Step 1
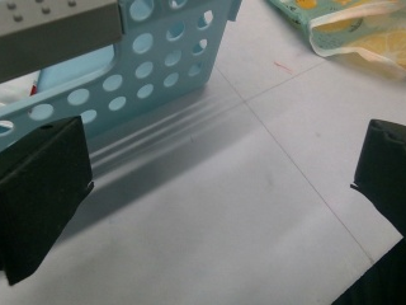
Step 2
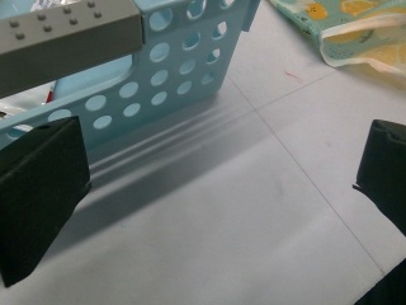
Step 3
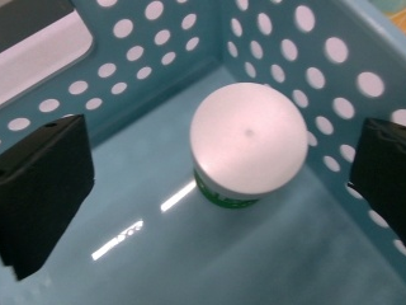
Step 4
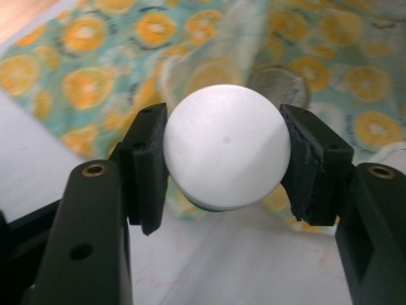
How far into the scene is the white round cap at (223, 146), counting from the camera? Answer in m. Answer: 0.097 m.
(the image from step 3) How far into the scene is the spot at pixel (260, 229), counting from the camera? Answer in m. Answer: 0.137 m.
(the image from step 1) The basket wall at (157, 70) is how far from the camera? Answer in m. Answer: 0.128 m.
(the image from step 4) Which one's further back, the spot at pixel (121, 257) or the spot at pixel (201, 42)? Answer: The spot at pixel (201, 42).
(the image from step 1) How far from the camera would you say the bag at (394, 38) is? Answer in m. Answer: 0.192 m.
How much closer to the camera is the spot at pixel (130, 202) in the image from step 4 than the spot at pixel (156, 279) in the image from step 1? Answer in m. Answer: 0.036 m.
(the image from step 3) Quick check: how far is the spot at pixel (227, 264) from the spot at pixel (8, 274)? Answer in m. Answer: 0.112 m.
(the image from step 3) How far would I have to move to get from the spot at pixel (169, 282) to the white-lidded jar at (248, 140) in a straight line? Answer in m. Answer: 0.084 m.
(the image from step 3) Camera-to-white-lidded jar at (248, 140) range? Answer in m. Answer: 0.093 m.
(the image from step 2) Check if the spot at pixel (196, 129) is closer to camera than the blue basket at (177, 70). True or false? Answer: False.
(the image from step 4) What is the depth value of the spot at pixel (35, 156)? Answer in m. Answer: 0.257 m.
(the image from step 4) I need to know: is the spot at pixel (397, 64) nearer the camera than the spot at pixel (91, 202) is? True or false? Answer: False.
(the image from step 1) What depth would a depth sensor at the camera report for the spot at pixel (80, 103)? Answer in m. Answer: 0.115 m.
